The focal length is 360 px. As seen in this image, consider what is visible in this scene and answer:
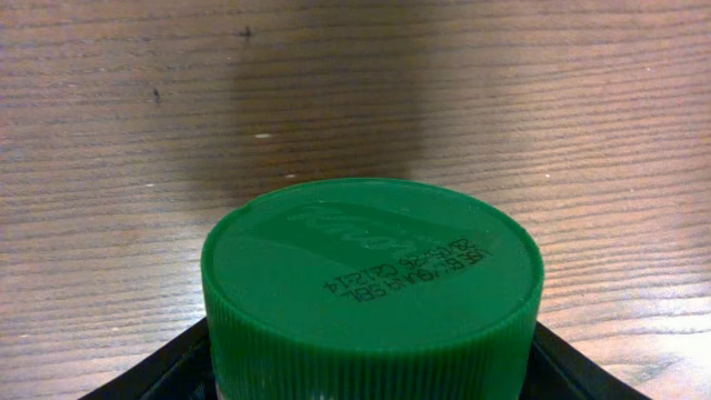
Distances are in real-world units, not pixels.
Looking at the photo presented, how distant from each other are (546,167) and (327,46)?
0.331 feet

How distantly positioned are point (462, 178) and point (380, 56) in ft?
0.188

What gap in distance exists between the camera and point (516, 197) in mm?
151

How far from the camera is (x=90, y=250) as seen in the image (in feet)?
0.426

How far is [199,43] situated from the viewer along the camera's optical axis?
0.122m

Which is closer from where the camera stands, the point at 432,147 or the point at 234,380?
the point at 234,380

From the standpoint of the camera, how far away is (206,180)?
0.131 metres

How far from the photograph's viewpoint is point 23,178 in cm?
12.2

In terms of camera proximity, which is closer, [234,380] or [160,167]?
[234,380]

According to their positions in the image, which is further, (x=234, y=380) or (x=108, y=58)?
(x=108, y=58)

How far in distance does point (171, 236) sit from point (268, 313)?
0.089 metres

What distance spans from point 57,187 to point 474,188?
15.4cm

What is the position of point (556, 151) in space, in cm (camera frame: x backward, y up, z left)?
(-15.0, 2.0, -8.3)

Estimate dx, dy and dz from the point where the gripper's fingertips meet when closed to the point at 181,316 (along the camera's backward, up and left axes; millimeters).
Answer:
(-44, -11, 68)

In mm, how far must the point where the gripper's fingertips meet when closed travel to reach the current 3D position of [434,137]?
80

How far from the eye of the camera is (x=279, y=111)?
130mm

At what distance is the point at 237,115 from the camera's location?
128 mm

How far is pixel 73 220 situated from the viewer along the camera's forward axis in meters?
0.127

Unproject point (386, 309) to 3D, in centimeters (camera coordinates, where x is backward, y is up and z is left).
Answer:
(-6.5, -2.0, -0.5)

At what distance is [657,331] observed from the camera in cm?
17.6

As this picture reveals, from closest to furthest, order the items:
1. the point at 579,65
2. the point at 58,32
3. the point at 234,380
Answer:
1. the point at 234,380
2. the point at 58,32
3. the point at 579,65

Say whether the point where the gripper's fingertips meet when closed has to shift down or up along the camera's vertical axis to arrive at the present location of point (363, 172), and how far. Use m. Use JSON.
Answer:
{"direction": "up", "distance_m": 0.044}

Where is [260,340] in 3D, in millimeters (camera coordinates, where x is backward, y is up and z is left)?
(-61, -24, 16)

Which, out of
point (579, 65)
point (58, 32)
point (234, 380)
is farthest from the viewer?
point (579, 65)

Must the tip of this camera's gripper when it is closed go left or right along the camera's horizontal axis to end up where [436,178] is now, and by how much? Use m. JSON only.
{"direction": "right", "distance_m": 0.032}

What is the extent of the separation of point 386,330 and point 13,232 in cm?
14.1

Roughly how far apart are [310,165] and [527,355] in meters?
0.094
